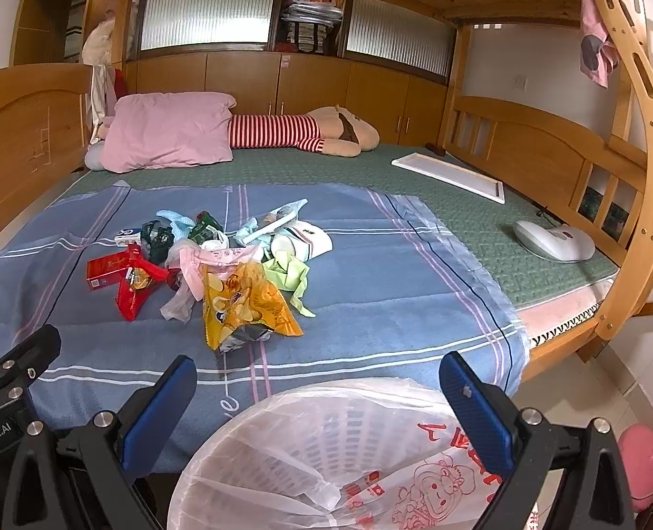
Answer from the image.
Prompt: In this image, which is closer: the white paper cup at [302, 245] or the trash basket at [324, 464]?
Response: The trash basket

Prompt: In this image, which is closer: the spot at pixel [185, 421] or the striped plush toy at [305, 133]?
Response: The spot at pixel [185, 421]

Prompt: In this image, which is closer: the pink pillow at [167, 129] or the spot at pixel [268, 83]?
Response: The pink pillow at [167, 129]

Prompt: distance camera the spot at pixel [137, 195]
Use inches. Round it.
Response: Roughly 25in

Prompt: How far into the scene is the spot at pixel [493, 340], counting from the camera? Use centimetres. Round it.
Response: Roughly 38cm

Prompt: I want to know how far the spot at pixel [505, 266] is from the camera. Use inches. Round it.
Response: Roughly 22in

